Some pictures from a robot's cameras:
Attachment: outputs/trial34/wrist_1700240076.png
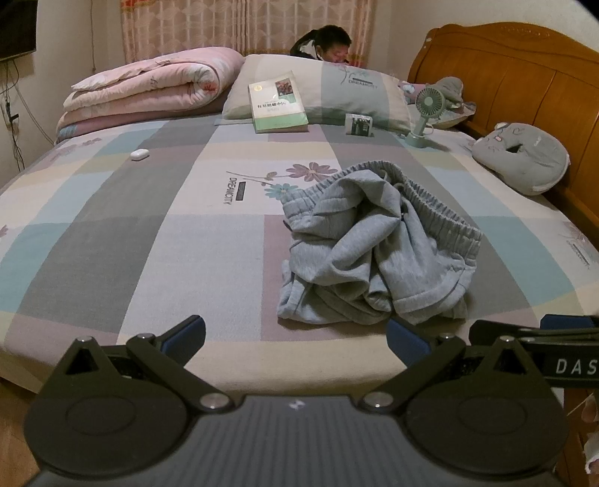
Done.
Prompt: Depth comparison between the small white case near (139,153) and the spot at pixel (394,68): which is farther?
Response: The spot at pixel (394,68).

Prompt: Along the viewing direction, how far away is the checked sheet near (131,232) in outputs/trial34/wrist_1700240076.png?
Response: Approx. 0.42 metres.

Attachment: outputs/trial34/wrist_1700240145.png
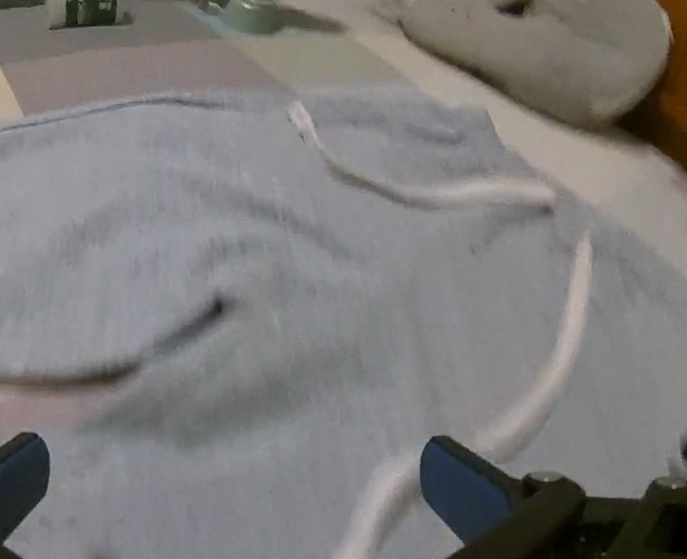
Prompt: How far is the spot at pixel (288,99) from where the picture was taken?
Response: Approx. 0.48 metres.

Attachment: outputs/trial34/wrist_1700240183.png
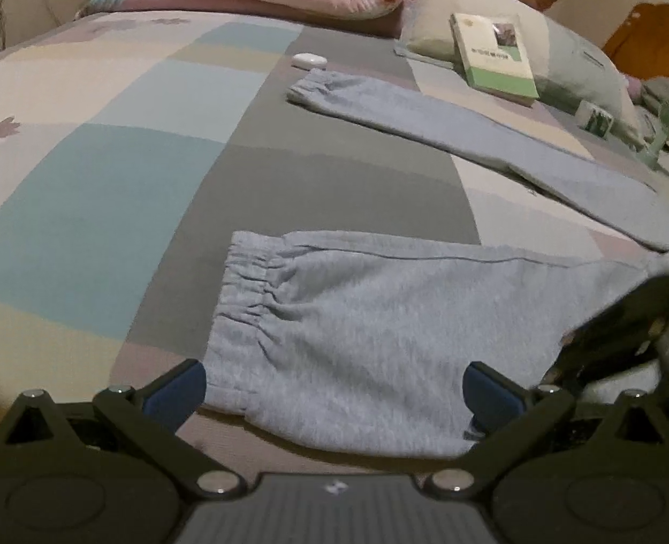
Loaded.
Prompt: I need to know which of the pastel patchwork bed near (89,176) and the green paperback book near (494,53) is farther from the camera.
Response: The green paperback book.

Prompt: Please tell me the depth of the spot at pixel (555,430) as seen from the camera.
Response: Approx. 0.07 metres.

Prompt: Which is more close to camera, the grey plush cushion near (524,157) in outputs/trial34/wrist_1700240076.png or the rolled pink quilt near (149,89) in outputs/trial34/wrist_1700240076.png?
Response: The grey plush cushion.

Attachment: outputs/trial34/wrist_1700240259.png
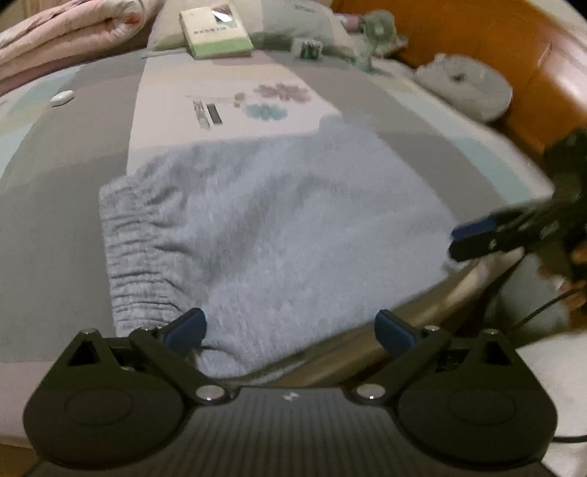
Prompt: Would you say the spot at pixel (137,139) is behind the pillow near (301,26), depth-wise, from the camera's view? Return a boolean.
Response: False

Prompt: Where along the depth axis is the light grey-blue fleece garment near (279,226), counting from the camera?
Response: Approx. 0.22 metres.

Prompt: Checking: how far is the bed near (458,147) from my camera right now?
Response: Approx. 0.48 metres.

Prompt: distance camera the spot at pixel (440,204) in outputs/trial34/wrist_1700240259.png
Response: Approx. 0.31 metres.

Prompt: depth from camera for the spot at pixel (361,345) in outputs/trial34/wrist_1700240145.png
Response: Approx. 0.27 metres.

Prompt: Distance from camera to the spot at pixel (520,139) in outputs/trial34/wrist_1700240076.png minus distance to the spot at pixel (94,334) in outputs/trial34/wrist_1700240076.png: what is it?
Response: Approx. 0.39 metres.

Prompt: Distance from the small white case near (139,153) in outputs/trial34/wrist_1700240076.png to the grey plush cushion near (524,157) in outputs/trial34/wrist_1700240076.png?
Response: Approx. 1.15 metres.

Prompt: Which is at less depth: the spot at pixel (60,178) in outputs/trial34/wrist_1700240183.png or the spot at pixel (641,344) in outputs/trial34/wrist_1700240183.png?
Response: The spot at pixel (641,344) in outputs/trial34/wrist_1700240183.png.

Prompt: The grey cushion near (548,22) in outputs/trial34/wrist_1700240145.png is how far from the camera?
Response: Approx. 0.68 metres.

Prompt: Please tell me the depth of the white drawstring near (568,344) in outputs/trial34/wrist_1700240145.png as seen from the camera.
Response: Approx. 0.32 metres.

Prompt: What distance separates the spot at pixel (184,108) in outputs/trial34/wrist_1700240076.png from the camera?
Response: Approx. 0.94 metres.

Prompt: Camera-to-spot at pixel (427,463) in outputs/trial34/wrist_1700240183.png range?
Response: Approx. 0.18 metres.

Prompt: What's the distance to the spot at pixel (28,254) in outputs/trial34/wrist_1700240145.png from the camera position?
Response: Approx. 0.27 metres.

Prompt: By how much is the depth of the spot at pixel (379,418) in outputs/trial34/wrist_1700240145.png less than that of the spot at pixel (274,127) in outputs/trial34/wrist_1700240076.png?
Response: 0.55 metres.

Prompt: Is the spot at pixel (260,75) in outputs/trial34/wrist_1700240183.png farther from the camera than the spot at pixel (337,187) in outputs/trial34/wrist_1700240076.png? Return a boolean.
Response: True

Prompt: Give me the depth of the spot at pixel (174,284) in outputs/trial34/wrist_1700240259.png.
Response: Approx. 0.16 metres.

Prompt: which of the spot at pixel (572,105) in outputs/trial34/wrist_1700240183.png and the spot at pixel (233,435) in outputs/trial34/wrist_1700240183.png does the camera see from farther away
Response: The spot at pixel (572,105) in outputs/trial34/wrist_1700240183.png.

